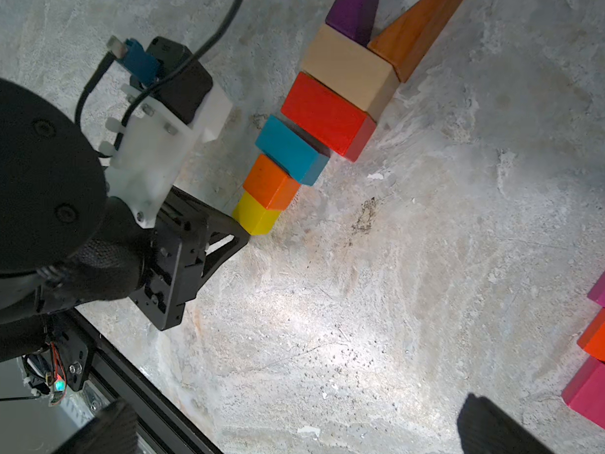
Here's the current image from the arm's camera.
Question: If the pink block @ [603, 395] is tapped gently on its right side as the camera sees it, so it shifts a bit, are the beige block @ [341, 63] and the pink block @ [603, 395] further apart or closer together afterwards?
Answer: closer together

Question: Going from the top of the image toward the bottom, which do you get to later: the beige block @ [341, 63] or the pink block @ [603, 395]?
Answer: the pink block

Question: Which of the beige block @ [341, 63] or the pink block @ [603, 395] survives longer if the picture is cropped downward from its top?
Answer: the pink block

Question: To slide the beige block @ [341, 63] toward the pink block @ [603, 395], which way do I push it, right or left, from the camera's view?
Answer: right

